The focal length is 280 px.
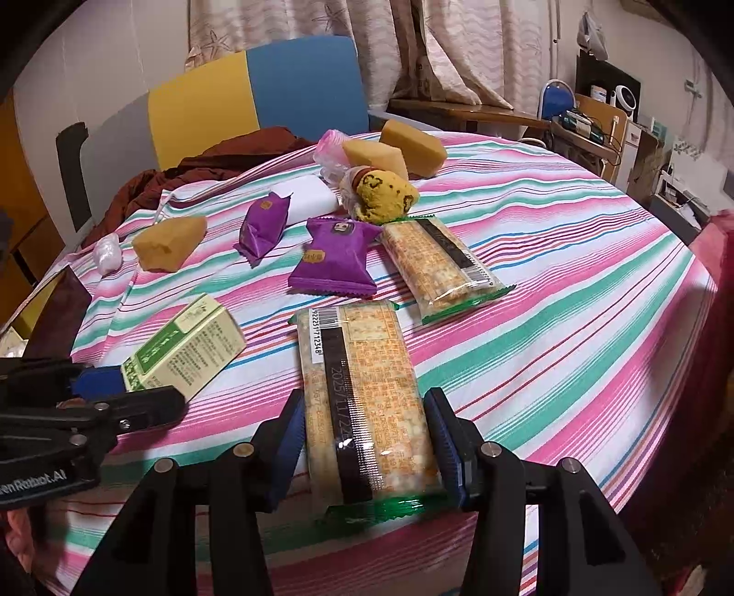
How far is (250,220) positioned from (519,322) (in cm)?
21.2

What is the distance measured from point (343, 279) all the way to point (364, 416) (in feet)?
0.31

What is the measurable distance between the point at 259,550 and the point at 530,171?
1.616ft

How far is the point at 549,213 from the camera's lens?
0.24m

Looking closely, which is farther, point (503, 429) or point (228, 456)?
point (503, 429)

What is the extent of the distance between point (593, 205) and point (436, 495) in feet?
1.34

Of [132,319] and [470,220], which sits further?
[470,220]

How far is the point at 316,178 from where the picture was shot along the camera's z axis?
290mm

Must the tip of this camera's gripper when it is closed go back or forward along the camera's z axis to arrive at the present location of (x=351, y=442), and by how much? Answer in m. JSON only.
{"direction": "back", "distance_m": 0.032}

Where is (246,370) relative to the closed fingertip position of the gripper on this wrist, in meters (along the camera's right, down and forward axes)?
(-0.067, -0.009, 0.016)

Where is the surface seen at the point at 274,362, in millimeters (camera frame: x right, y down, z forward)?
(-50, 23, 148)

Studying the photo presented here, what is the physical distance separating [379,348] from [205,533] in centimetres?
12.2

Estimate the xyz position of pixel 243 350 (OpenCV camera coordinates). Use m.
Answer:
(-0.071, 0.017, 0.155)

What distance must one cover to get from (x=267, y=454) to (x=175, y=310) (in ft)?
0.53

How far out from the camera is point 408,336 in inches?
6.02

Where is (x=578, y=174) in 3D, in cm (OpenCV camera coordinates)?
(38.9, -26.7, 35.3)

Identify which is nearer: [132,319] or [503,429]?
[503,429]

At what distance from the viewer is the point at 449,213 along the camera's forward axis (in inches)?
9.70

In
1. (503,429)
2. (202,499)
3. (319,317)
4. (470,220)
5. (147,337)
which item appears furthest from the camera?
(470,220)

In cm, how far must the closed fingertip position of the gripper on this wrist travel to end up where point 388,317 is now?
4.1

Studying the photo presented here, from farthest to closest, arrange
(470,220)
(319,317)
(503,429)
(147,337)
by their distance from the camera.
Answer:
(470,220)
(147,337)
(319,317)
(503,429)

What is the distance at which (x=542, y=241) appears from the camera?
20.9 cm

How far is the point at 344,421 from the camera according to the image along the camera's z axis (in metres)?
0.10

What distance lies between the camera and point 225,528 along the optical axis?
4.5 centimetres

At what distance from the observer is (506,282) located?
0.17 metres

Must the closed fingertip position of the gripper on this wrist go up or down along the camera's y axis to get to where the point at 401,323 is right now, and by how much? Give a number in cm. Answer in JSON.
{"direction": "up", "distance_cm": 3.5}

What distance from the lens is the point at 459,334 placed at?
149mm
